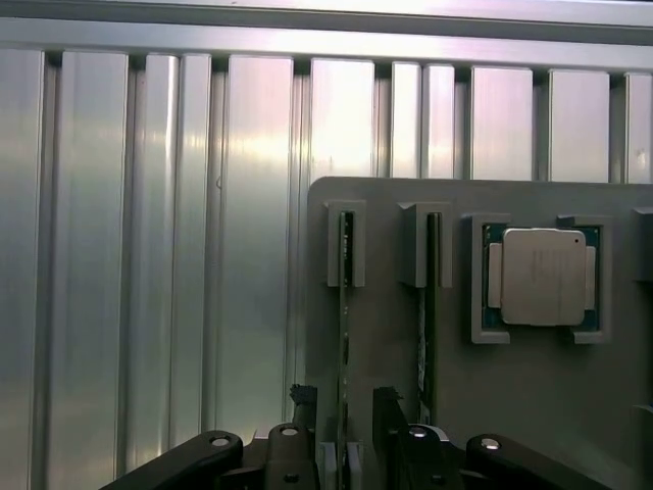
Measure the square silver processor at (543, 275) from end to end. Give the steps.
True span: about 4.2 cm
Endpoints: (543, 229), (543, 325)
Apparent span = 325 - 229 = 96 px
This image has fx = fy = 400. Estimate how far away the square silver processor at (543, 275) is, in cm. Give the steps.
Distance = focal length * true span / apparent span = 400 * 4.2 / 96 = 17.5 cm
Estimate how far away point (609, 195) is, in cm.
19.4
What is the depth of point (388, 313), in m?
0.186
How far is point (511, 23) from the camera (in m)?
0.200
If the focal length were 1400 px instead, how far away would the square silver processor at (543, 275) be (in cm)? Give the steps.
Distance = focal length * true span / apparent span = 1400 * 4.2 / 96 = 61.2 cm
